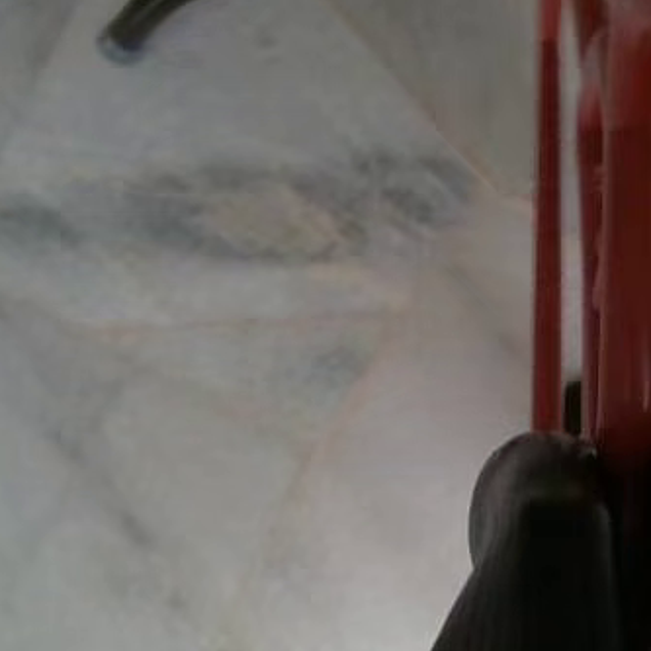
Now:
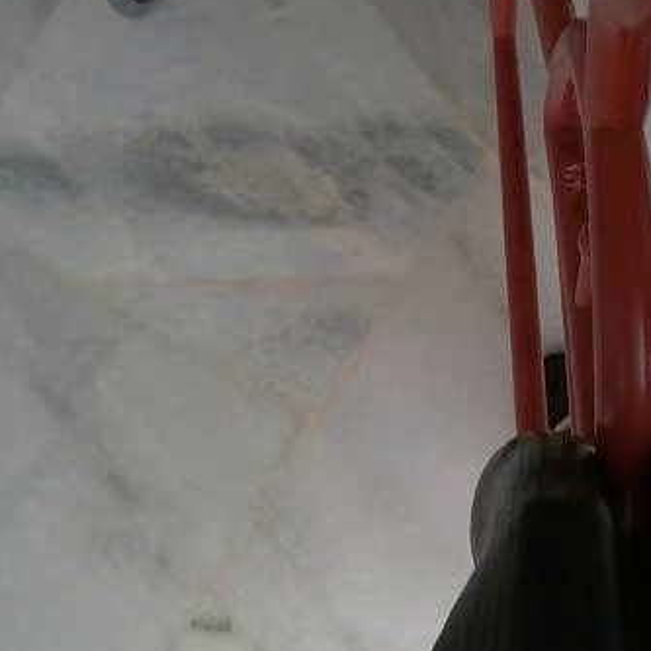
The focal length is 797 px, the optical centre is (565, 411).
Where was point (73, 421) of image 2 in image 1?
[84, 466]
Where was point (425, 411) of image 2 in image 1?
[430, 443]
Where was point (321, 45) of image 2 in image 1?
[311, 82]
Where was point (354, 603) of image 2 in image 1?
[368, 637]
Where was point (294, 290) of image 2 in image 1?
[295, 327]
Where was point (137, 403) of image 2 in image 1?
[146, 446]
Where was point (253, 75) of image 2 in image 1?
[245, 115]
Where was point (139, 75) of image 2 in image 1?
[134, 121]
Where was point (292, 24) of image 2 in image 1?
[281, 62]
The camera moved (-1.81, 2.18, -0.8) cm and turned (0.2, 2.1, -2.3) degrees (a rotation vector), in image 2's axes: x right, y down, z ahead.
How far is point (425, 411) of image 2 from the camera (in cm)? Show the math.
Same point in image 1: (430, 443)
Lens distortion: small
Without the rotation = (430, 443) rotated by (-0.2, -2.1, 2.3) degrees = (398, 440)
Disparity in y = 440 - 411 = 29 px
Pixels from centre = 440 - 411 = 29 px
Depth = (focal length * move down - pixels from centre * move ahead) / disparity = (797 * 2.18 - 29 * (-0.8)) / 29 = (1737.46 - (-23.2)) / 29 = 1760.66 / 29 = 60.7 cm
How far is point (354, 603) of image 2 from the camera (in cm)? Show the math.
Same point in image 1: (368, 637)
Lens distortion: small
Without the rotation = (368, 637) rotated by (-0.2, -2.1, 2.3) degrees = (327, 634)
Disparity in y = 634 - 603 = 31 px
Pixels from centre = 634 - 411 = 223 px
Depth = (focal length * move down - pixels from centre * move ahead) / disparity = (797 * 2.18 - 223 * (-0.8)) / 31 = (1737.46 - (-178.4)) / 31 = 1915.86 / 31 = 61.8 cm
